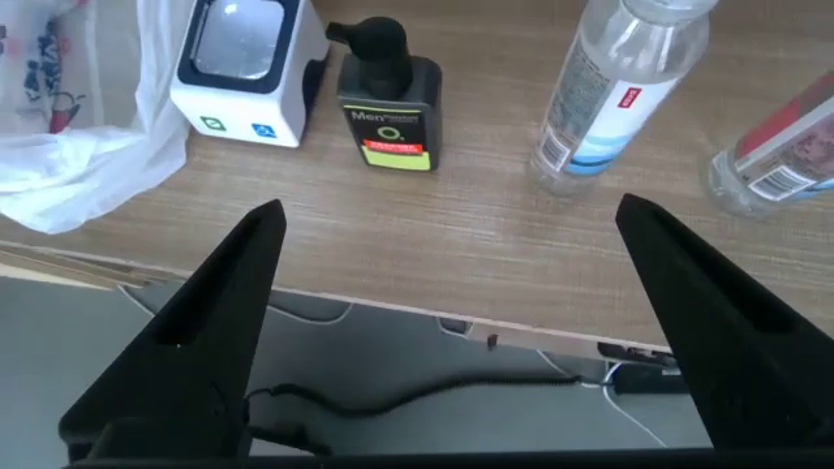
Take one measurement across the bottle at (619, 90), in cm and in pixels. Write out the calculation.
Real size ≈ 5.2 cm
Opposite edges: (562, 69), (657, 105)
Size in the image = √((657 - 562)² + (105 - 69)²) = 102 px
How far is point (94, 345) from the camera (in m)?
1.073
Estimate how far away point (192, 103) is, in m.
0.329
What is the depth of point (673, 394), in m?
0.949
